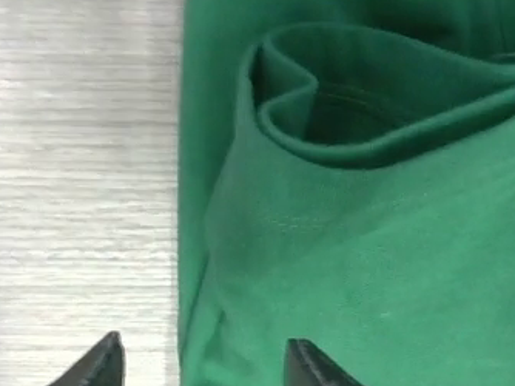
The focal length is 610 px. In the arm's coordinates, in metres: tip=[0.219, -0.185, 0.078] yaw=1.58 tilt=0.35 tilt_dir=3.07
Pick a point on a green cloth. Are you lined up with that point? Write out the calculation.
Green cloth: pixel (447, 107)
Going straight down, the gripper lands at: (204, 254)
Offset right in the image ≈ 0.066 m
Offset up in the image ≈ 0.048 m
Image right, in the arm's axes = (cos(yaw), sin(yaw)) = (cos(1.58), sin(1.58)) = (-0.009, 1.000)
Image up, in the arm's axes = (-sin(yaw), cos(yaw)) = (-1.000, -0.009)
Move = offset right × image right + offset up × image up = 0.066 × (-0.009, 1.000) + 0.048 × (-1.000, -0.009) = (-0.049, 0.066) m
New position = tip + move = (0.219, -0.185) + (-0.049, 0.066) = (0.170, -0.119) m
Length of the move = √((-0.049)² + 0.066²) = 0.082 m
Lined up (within 0.02 m)? 0.082 ≥ 0.02, so no
